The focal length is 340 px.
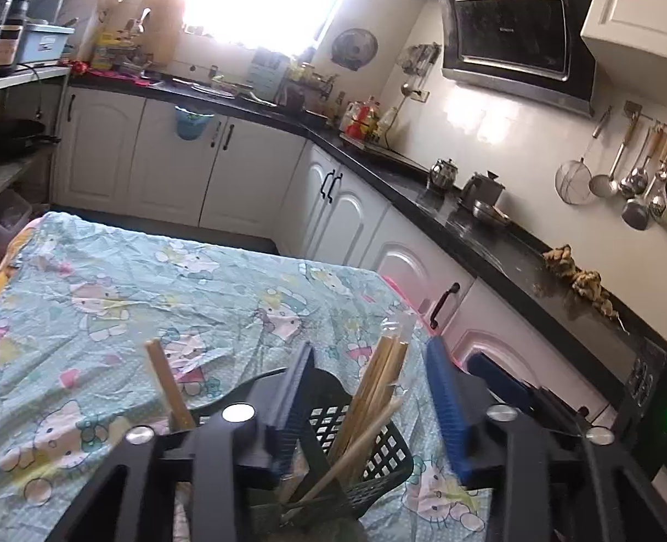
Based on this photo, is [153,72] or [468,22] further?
[153,72]

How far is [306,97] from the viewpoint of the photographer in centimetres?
184.0

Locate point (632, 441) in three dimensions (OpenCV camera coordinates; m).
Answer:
(0.139, 0.083, 0.097)

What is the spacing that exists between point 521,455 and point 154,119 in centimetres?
162.5

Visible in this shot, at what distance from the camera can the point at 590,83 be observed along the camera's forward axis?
757mm

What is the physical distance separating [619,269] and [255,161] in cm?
157.7

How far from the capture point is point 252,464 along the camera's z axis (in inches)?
2.65

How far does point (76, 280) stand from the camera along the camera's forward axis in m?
0.388

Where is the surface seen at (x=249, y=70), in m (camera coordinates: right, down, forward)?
(-0.528, -1.185, 1.723)

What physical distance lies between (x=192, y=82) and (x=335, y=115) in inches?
35.81

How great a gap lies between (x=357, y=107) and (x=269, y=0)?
93.5 centimetres

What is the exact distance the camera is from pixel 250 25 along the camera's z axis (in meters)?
1.611

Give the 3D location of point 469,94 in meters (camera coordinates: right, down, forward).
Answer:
(0.651, -0.879, 1.410)

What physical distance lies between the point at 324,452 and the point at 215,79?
1.931 metres

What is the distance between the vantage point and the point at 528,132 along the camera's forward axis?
1.109 metres

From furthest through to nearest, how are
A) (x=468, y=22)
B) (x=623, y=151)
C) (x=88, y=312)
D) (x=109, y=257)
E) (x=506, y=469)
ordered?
(x=468, y=22) > (x=623, y=151) > (x=109, y=257) > (x=88, y=312) > (x=506, y=469)

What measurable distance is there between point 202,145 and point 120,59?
769 millimetres

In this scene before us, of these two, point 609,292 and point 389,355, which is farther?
point 609,292

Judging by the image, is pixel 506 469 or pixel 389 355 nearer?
pixel 506 469

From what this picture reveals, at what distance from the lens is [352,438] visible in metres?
0.261

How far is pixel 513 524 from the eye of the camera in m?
0.042

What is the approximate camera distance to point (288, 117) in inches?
65.91

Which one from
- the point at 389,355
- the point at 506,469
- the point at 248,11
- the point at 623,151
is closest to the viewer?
the point at 506,469
